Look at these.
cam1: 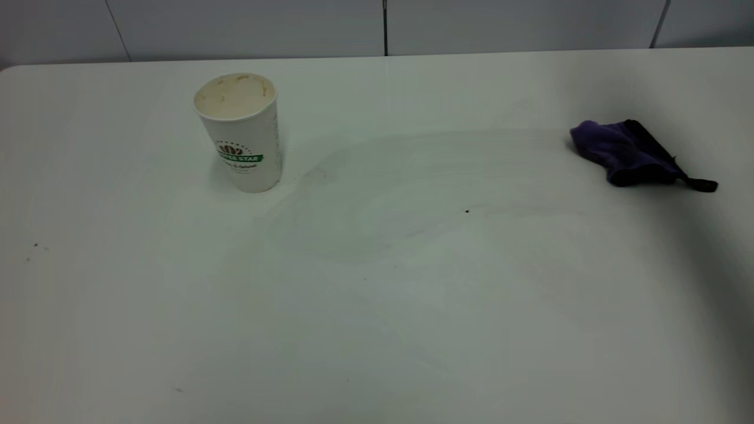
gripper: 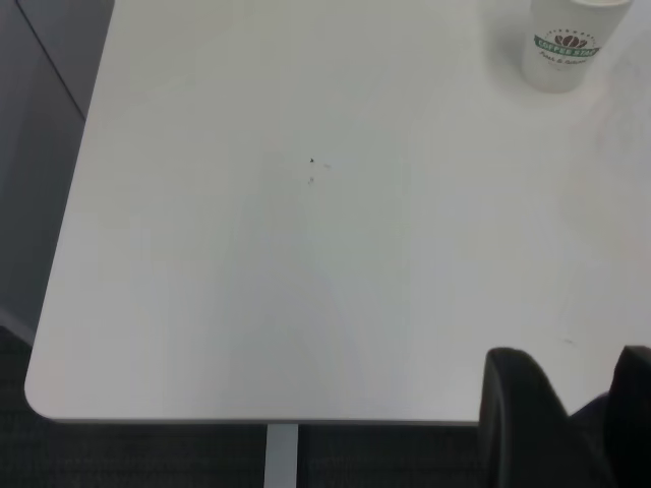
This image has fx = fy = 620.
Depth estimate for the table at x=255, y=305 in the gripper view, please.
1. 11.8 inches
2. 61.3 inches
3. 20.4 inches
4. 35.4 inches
3
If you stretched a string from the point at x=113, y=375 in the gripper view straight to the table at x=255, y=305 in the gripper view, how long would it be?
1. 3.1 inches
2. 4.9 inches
2
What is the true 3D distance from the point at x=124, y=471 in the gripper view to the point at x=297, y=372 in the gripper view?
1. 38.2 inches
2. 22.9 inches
1
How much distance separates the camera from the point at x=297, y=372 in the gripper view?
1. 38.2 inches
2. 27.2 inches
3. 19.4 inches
3
